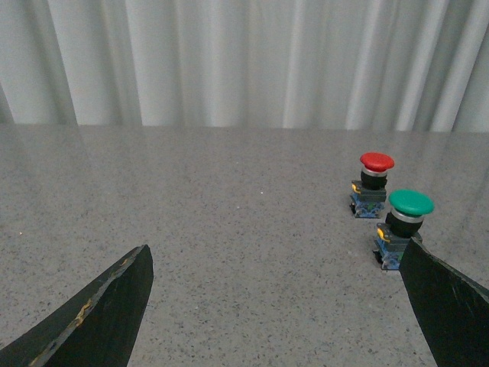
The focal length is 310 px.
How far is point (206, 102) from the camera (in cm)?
66.7
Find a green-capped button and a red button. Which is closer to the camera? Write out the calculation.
Green-capped button: at (411, 202), depth: about 27.5 cm
Red button: at (377, 162), depth: about 34.8 cm
Compare the depths: 27.5 < 34.8
Closer to the camera: green-capped button
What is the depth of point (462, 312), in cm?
7.5
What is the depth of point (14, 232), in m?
0.349
